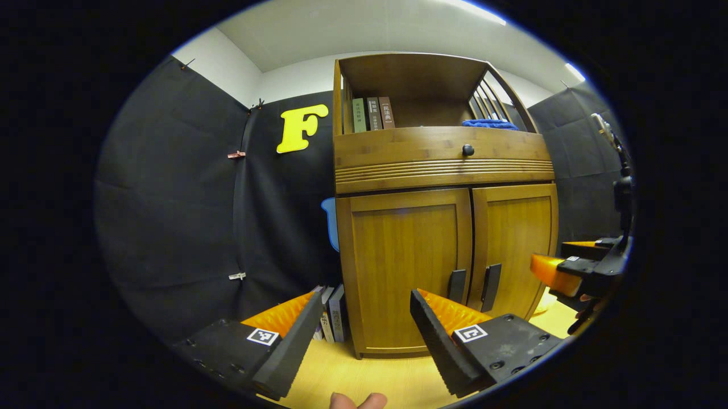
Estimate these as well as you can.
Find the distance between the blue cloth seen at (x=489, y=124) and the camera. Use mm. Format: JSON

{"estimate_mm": 367}

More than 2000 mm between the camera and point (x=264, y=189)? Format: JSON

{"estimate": false}

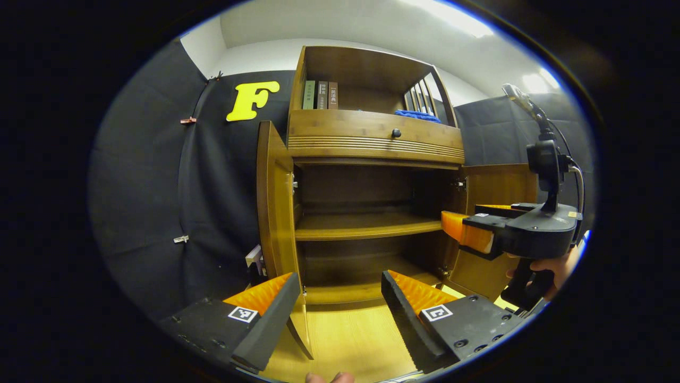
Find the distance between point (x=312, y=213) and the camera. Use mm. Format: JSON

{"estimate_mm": 725}

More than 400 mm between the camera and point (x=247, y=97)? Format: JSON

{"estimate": true}

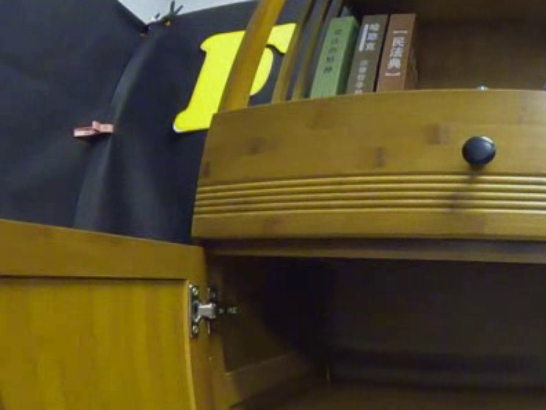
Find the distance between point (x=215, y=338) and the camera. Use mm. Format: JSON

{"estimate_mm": 436}

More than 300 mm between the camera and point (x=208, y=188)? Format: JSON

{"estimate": true}

